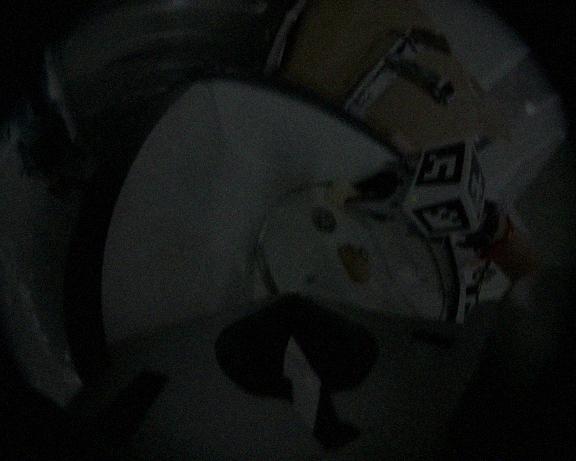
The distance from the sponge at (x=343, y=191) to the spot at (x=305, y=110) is 6 inches.
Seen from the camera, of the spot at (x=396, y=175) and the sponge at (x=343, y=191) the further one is the sponge at (x=343, y=191).
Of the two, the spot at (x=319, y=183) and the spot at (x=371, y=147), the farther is the spot at (x=319, y=183).
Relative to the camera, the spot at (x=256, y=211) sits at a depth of 7 inches.
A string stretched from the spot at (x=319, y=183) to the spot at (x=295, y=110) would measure 6 inches.
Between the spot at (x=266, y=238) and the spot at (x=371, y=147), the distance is 9 inches.
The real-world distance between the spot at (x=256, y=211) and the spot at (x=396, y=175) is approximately 8 inches.
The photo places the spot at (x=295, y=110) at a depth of 5 inches.
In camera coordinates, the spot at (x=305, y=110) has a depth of 6 inches.
